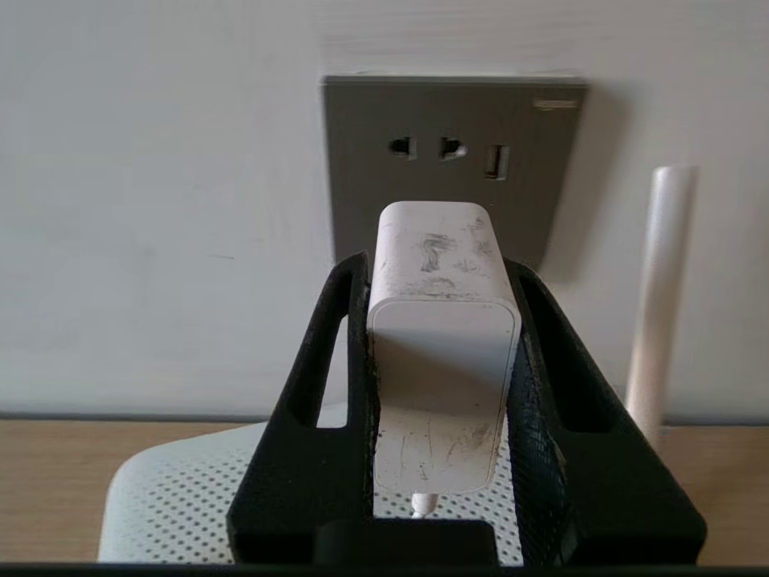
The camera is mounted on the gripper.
Okay, and how long is the adapter?
A: 7 cm
B: 3 cm
C: 2 cm
A
What's the adapter's width?
A: 4 cm
B: 3 cm
B
Distance of the wall socket relative to the router?
A: 11 cm
B: 19 cm
B
